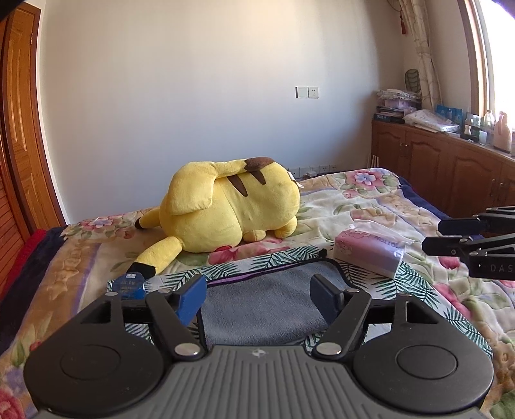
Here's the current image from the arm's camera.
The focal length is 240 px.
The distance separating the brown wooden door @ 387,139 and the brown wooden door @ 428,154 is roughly 42.4 centimeters.
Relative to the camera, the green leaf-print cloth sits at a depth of 43.5 centimeters.
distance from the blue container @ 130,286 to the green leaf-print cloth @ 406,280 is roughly 55.3 centimeters
